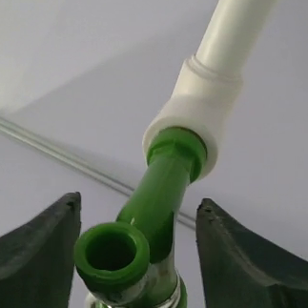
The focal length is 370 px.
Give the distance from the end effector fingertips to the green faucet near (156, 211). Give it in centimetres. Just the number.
2.1
